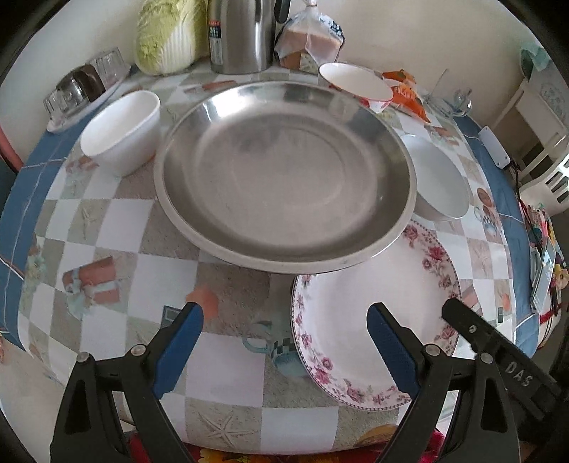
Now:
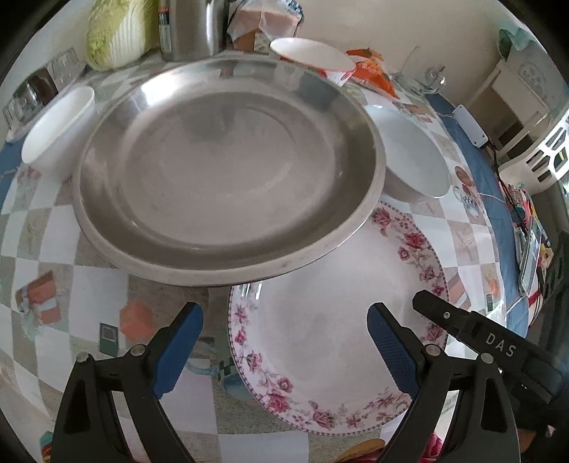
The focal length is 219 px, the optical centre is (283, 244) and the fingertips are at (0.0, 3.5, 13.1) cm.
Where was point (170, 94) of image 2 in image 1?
[239, 110]
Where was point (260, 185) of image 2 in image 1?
[317, 200]
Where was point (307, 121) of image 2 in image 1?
[354, 147]
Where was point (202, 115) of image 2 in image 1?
[265, 132]
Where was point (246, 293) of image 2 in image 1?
[305, 285]
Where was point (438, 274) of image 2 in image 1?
[454, 282]
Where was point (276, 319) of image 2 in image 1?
[324, 309]
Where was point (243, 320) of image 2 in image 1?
[301, 306]
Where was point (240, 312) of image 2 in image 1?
[299, 299]
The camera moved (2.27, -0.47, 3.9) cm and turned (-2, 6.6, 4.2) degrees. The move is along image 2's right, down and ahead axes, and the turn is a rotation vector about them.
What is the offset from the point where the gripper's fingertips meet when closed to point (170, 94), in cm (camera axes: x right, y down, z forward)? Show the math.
Same point in image 1: (239, 110)
Lens distortion: too large to triangulate
Depth by eye ≈ 15.4 cm
Right of the camera ≈ -11.0 cm
Down from the camera ≈ -14.6 cm
Offset = (right, down, depth) - fingertips = (-11.0, -14.6, 15.4) - (0.0, 3.5, 13.1) = (-11.0, -18.1, 2.3) cm
If I closed now, would that point be between the fingertips? no
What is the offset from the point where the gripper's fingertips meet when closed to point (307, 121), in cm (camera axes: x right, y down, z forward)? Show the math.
Same point in image 1: (354, 147)
Lens distortion: too large to triangulate
Depth by eye ≈ 17.6 cm
Right of the camera ≈ 2.2 cm
Down from the camera ≈ -11.3 cm
Offset = (right, down, depth) - fingertips = (2.2, -11.3, 17.6) - (0.0, 3.5, 13.1) = (2.2, -14.8, 4.5) cm
If I closed now, would that point be between the fingertips? no
